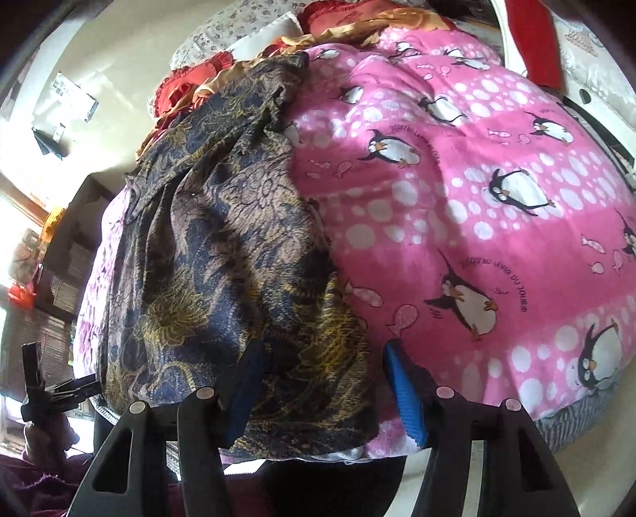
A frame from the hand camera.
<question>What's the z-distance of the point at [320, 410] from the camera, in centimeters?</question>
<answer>approx. 10 centimeters</answer>
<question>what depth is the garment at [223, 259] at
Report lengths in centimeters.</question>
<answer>approx. 18 centimeters</answer>
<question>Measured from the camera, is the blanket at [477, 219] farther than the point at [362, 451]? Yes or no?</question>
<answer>yes</answer>
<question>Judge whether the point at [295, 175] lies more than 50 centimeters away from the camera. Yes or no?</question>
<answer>no</answer>
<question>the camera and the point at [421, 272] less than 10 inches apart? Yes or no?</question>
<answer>yes</answer>
